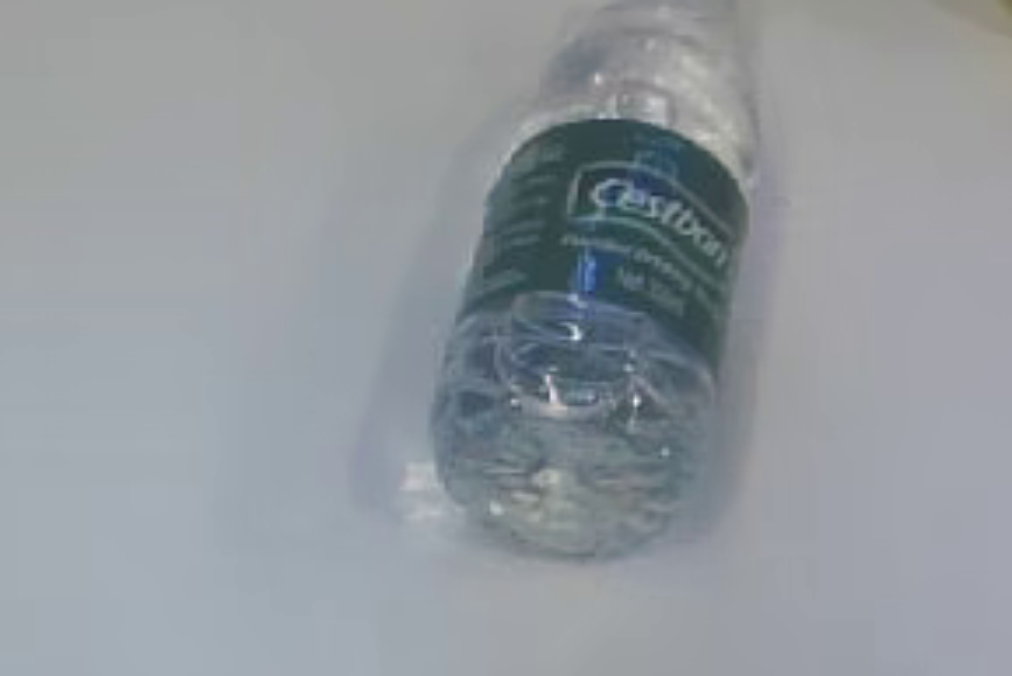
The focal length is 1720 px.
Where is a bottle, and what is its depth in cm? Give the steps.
Location: (586, 341)
Endpoints: (487, 213), (737, 263)
Apparent span = sqrt((737 - 487)^2 + (263 - 213)^2) = 255 px
Actual span: about 5.7 cm
Depth = focal length * actual span / apparent span = 1720 * 5.7 / 255 = 38.4 cm
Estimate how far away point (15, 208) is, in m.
0.465
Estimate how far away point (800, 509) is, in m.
0.391
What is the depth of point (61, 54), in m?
0.501
